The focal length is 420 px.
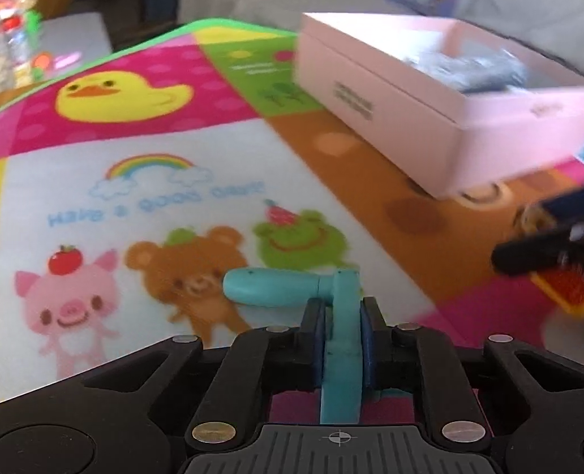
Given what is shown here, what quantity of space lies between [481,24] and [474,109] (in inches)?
44.77

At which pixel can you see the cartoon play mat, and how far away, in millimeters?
(121,185), 236 millimeters

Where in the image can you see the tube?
[569,292]

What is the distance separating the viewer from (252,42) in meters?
0.465

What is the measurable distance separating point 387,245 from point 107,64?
13.84 inches

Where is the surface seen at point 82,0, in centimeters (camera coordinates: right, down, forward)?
(-193.9, -204.0, 302.0)

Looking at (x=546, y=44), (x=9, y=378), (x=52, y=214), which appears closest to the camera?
(x=9, y=378)

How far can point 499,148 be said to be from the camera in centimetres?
24.6

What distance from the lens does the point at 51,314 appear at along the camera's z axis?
163mm

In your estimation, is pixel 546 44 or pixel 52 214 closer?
pixel 52 214

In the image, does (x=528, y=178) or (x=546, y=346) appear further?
(x=528, y=178)

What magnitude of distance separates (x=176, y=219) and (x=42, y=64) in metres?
0.769

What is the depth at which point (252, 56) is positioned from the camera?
430 millimetres

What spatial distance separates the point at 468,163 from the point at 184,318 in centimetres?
18.4

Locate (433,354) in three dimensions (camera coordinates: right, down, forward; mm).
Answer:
(30, 26, 86)

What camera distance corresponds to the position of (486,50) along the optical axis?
1.265 feet

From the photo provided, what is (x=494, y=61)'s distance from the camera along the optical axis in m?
0.324

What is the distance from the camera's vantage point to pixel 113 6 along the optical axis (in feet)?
8.993

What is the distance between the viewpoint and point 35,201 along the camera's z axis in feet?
0.706
